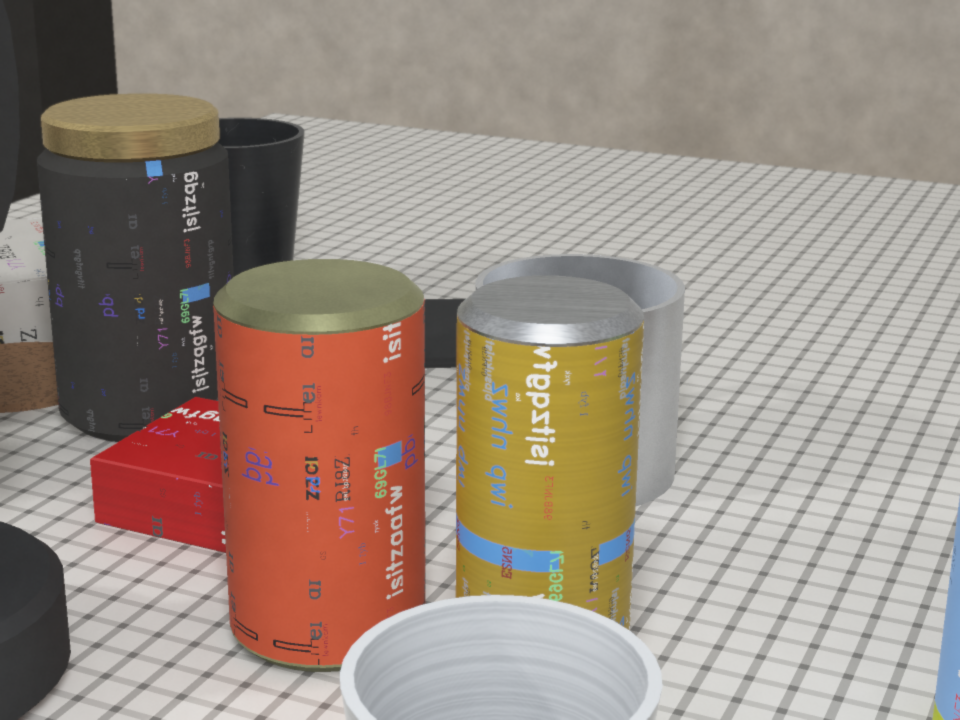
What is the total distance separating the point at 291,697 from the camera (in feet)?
1.656

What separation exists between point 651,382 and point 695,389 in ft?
0.463

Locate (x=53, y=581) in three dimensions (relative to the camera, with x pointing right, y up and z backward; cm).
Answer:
(-13.4, -7.0, -50.5)

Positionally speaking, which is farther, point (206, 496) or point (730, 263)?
point (730, 263)

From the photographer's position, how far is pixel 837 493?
0.651 metres

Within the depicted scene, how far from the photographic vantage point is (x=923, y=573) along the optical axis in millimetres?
587

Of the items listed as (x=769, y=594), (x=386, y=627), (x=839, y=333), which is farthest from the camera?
(x=839, y=333)

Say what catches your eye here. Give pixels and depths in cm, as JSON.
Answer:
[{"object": "can", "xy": [321, 454], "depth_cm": 48.8}]

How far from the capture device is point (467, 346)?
1.463ft

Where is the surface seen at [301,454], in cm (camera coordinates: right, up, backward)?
(-5.4, -2.9, -48.8)

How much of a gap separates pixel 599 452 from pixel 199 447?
0.735ft

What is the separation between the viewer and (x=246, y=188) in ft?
2.665

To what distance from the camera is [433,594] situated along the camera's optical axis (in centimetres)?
56.9

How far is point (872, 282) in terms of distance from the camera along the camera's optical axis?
0.922 m

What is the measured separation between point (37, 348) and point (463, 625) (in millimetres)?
470

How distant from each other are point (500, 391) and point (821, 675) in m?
0.162

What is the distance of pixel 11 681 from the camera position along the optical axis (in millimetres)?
481

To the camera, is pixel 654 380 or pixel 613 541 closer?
pixel 613 541
